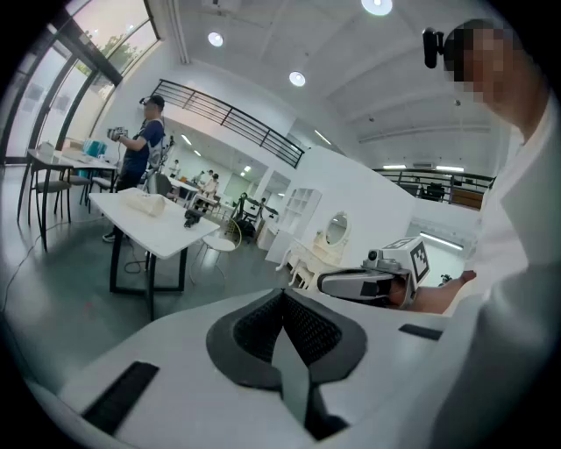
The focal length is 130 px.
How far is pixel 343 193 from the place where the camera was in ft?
8.421

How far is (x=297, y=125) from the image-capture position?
556.7 centimetres

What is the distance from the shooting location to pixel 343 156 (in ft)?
9.734

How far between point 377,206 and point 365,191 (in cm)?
40.9

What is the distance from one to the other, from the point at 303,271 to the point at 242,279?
1.000 m

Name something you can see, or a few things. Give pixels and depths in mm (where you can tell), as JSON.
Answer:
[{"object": "table", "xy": [166, 232], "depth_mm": 582}, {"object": "bag", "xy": [142, 204]}, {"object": "person", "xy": [145, 146]}]

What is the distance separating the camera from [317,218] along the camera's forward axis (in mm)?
2932

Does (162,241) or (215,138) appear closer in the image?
(162,241)

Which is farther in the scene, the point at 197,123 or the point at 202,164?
the point at 202,164

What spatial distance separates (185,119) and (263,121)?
110.47 inches

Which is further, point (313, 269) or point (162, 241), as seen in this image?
point (313, 269)

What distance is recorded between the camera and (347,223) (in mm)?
2164

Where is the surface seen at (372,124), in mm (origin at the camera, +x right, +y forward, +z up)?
(3984, 4317, 4330)

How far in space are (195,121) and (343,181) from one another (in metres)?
5.009

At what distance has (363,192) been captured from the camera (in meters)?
2.166

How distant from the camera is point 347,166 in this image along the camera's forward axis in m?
2.738

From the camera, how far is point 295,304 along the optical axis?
7.7 centimetres

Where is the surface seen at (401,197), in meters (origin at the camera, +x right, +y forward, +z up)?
(1.779, 1.570, 0.388)
